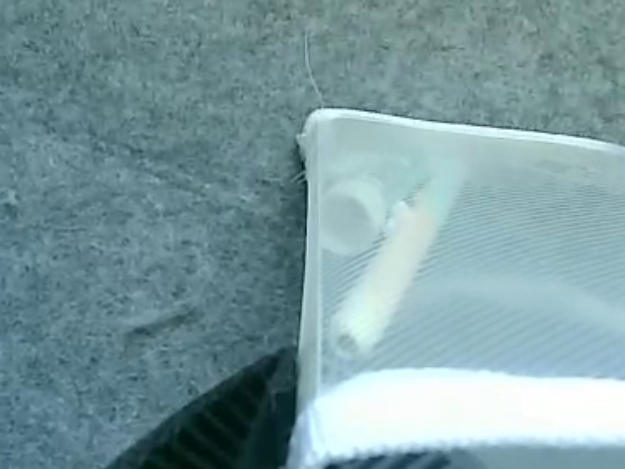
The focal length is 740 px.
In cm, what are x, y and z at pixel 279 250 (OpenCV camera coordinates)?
(-1.3, 0.6, 28.5)

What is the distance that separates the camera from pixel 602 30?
0.294m

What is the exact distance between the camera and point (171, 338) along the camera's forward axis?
0.281m

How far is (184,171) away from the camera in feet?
0.953

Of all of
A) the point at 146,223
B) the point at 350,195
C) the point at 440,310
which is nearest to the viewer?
the point at 440,310

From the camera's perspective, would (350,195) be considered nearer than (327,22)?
Yes

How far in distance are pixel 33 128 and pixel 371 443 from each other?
0.238 metres

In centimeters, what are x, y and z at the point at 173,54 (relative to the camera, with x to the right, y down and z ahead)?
(-5.5, -7.1, 29.7)

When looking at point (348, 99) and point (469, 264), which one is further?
point (348, 99)

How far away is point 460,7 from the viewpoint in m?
0.297

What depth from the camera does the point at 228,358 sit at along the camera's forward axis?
0.917 feet

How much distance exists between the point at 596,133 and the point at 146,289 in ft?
0.601

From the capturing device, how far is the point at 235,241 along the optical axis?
0.286 metres

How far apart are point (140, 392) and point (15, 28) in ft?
0.502

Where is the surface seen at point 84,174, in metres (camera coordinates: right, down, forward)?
(-0.089, -0.023, 0.292)

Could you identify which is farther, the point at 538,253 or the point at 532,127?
the point at 532,127

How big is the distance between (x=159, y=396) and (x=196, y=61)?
131 millimetres

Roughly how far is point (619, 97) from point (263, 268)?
0.502 ft

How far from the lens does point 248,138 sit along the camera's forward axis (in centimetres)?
29.2

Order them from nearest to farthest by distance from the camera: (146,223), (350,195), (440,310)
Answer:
(440,310) < (350,195) < (146,223)

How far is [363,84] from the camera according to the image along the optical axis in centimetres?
29.3

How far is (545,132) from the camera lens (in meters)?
0.288

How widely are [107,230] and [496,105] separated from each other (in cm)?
15.9
